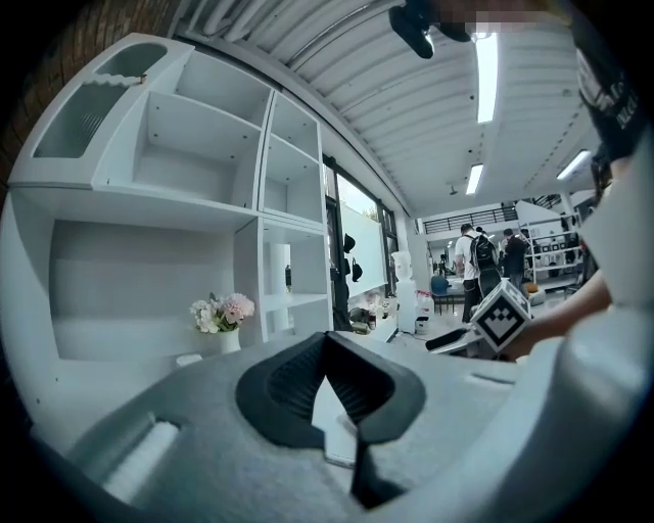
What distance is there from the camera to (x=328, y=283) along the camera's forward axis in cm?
58.5

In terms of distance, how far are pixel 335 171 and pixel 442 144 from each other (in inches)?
71.75

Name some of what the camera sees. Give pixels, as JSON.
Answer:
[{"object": "long ceiling strip lamps", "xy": [487, 75]}]

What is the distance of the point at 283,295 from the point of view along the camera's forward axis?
2.021 feet

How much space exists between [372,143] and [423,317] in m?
2.927

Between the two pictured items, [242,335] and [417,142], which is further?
[417,142]

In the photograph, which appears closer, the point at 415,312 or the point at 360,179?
the point at 415,312

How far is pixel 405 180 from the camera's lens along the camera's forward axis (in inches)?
112.30

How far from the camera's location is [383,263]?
2982 mm

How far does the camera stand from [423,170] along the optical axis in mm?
2444

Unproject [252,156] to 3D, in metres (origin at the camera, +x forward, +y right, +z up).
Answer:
(0.422, -0.235, 0.328)

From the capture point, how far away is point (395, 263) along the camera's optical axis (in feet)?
7.905

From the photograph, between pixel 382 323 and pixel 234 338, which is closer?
pixel 234 338

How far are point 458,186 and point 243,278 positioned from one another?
4546mm

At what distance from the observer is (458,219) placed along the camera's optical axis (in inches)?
135.71

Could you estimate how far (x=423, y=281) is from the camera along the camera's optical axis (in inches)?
126.73

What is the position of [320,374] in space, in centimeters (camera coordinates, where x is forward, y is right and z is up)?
(9.5, -0.3, -8.4)

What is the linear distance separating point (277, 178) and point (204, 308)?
66.8 cm
